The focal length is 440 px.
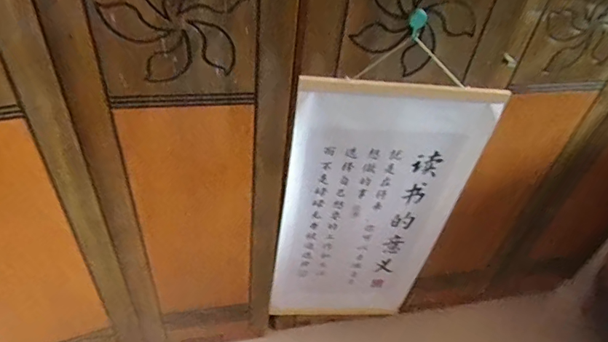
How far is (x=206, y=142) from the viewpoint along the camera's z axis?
814 millimetres

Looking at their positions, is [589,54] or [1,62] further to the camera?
[589,54]

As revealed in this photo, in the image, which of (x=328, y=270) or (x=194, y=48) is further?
(x=328, y=270)

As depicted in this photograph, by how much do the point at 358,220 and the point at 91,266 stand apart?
0.612 m

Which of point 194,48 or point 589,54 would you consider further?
point 589,54

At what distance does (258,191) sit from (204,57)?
1.086 ft

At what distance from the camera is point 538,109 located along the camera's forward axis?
39.72 inches

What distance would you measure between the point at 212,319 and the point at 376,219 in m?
0.598

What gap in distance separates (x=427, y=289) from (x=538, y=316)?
474 millimetres

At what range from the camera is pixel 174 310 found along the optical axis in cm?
119.5

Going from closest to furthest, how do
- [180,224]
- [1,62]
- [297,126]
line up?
[1,62], [297,126], [180,224]

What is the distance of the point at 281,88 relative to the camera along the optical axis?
0.767 m

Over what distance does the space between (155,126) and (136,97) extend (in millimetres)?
64

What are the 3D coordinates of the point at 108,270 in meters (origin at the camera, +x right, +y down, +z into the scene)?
(-0.442, 0.225, 0.996)

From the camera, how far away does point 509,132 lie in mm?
1105

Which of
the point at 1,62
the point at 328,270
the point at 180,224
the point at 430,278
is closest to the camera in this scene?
the point at 1,62

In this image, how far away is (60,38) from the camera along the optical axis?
2.080ft

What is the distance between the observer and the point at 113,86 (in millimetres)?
701

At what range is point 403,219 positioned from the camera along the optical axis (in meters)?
1.074

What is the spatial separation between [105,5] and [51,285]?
2.139ft

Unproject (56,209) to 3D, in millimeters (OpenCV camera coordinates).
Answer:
(-462, 71, 823)

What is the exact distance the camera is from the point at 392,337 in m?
1.600

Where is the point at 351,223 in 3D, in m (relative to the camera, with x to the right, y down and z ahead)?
(0.114, 0.127, 1.061)
